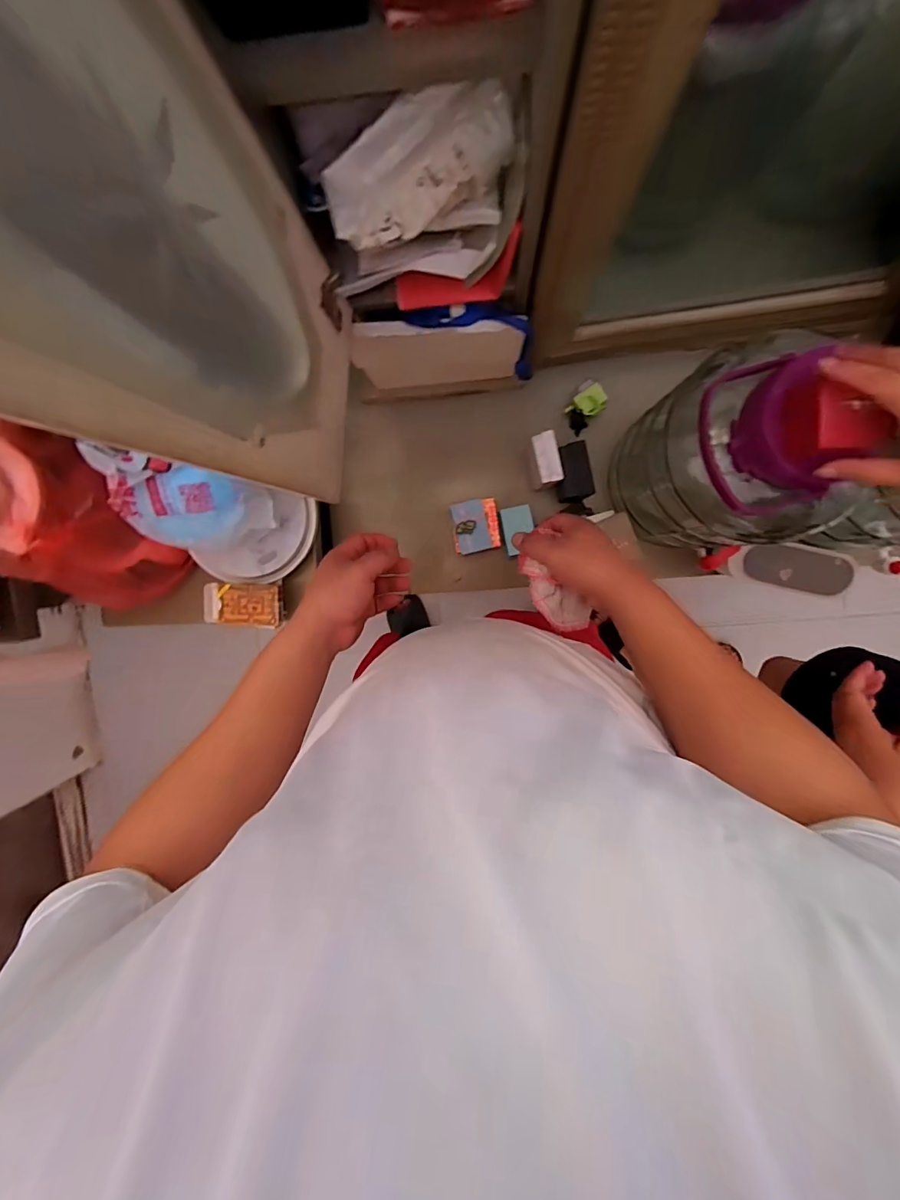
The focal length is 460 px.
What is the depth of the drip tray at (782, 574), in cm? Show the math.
Endpoints: (734, 555), (852, 583)
Physical size ≈ 18.0 cm
Size in pixels = √((852 − 734)² + (583 − 555)²) = 121 px
Distance from the camera = focal length × physical size ÷ size in pixels = 460 × 18.0 ÷ 121 = 68.4 cm
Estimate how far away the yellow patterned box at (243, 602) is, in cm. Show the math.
Endpoints: (203, 604), (283, 607)
Physical size ≈ 11.5 cm
Size in pixels = √((283 − 203)² + (607 − 604)²) = 80 px
Distance from the camera = focal length × physical size ÷ size in pixels = 460 × 11.5 ÷ 80 = 66.1 cm
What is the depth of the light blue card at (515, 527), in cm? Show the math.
Endpoints: (507, 508), (515, 557)
Physical size ≈ 8.0 cm
Size in pixels = √((515 − 507)² + (557 − 508)²) = 50 px
Distance from the camera = focal length × physical size ÷ size in pixels = 460 × 8.0 ÷ 50 = 73.6 cm
